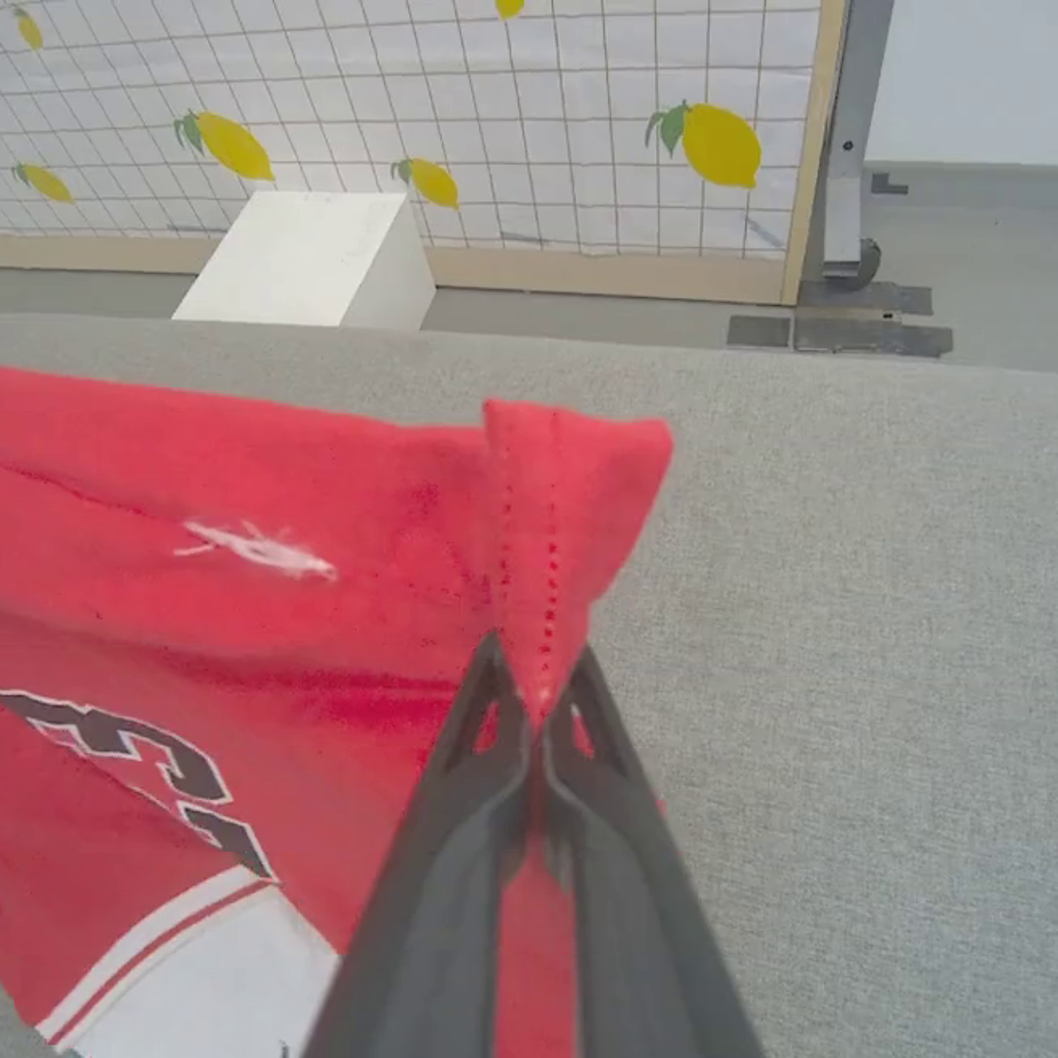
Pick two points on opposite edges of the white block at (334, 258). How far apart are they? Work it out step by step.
True span ≈ 26.3 cm
Edges: (213, 253), (425, 262)
Apparent span = √((425 - 213)² + (262 - 253)²) = 212 px
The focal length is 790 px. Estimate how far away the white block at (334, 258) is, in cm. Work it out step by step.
Distance = focal length × true span / apparent span = 790 × 26.3 / 212 = 98.0 cm
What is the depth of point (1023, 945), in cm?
29.0
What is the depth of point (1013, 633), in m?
0.348
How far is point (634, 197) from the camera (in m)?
0.888
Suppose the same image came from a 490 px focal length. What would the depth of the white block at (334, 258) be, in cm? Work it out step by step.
Distance = focal length × true span / apparent span = 490 × 26.3 / 212 = 60.8 cm
